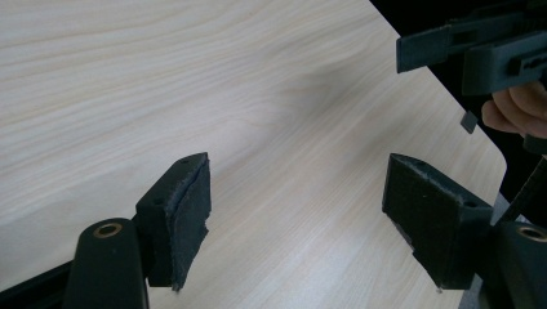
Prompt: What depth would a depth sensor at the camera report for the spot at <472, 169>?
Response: 35.9 cm

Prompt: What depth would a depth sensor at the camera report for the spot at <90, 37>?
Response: 20.9 cm

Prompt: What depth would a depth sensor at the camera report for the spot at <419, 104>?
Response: 36.9 cm

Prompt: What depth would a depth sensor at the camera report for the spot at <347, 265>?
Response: 22.1 cm

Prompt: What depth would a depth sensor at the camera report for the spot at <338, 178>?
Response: 25.5 cm

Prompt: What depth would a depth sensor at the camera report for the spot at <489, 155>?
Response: 39.1 cm

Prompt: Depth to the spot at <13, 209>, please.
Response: 14.9 cm

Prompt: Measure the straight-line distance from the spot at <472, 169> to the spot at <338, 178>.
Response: 22.3 cm

